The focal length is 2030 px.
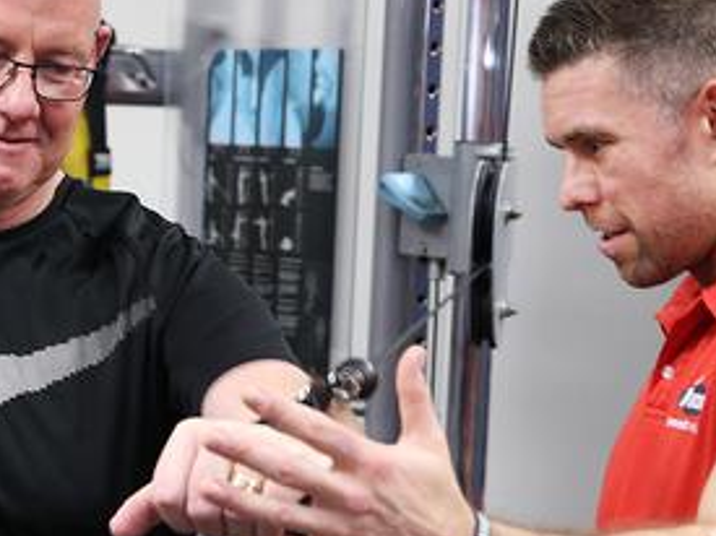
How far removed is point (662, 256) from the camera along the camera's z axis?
78.0 inches

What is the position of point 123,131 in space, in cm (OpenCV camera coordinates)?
(-43, -25, 373)

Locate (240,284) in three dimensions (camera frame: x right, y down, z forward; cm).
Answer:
(-10, 1, 179)

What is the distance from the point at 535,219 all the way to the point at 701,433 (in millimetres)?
1983

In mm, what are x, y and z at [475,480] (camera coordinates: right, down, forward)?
(146, 265, 2541)

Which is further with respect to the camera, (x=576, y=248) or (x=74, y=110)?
(x=576, y=248)

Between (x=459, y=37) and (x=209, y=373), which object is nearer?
(x=209, y=373)

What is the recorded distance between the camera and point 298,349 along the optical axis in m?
2.65

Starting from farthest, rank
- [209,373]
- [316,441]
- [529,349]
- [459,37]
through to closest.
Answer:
[529,349] → [459,37] → [209,373] → [316,441]

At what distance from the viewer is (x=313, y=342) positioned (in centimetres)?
265

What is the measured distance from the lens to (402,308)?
2506 millimetres

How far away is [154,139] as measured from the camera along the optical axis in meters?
3.75

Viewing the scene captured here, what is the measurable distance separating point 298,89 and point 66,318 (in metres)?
0.96

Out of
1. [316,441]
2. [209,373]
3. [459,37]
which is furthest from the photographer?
[459,37]

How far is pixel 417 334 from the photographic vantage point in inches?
96.3

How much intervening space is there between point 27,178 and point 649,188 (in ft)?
1.98

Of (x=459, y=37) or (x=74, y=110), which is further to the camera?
(x=459, y=37)

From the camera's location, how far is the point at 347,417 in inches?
68.8

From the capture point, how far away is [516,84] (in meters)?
3.78

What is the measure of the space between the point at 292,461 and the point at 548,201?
264 centimetres

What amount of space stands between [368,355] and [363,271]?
883mm

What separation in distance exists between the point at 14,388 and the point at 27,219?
165 millimetres

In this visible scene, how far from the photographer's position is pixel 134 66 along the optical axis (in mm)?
2801
